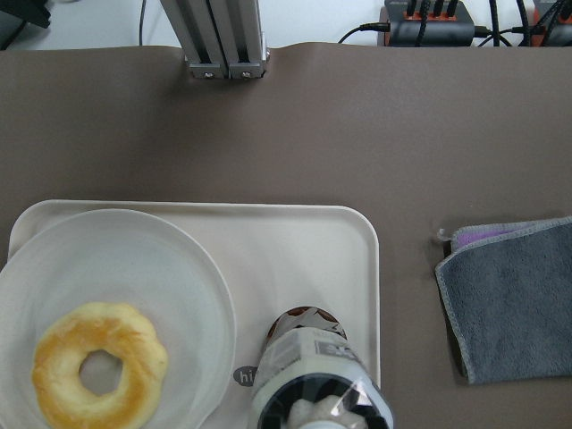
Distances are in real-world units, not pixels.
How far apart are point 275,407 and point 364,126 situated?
0.839 feet

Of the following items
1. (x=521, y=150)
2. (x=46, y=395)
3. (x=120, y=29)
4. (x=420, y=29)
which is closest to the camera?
(x=46, y=395)

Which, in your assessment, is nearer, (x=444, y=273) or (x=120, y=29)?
(x=444, y=273)

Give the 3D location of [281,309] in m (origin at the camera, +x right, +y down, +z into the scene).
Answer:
(-0.005, 0.081, 0.345)

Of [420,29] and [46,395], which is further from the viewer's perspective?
[420,29]

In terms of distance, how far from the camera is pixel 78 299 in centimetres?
34.4

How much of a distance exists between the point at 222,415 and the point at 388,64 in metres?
0.333

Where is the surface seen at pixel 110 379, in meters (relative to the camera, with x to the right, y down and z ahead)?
(-0.142, 0.133, 0.331)

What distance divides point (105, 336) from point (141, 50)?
25.1cm

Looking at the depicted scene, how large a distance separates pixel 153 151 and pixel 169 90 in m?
0.058

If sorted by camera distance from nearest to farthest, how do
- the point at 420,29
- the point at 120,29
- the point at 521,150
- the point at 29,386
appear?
the point at 29,386 → the point at 521,150 → the point at 420,29 → the point at 120,29

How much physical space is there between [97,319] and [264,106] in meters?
0.223

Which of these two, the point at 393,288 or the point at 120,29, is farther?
the point at 120,29

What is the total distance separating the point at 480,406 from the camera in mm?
335

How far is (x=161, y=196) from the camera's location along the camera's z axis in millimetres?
359

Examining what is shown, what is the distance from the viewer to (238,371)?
0.338 meters

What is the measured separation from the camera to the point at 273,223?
0.355 metres

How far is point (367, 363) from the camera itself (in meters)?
0.339

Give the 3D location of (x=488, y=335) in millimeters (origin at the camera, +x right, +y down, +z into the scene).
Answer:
(163, 99, 333)

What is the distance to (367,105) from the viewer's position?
1.215ft

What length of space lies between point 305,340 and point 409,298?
14.9cm

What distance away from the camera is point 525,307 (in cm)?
33.8

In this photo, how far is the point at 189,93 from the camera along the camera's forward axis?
372 mm
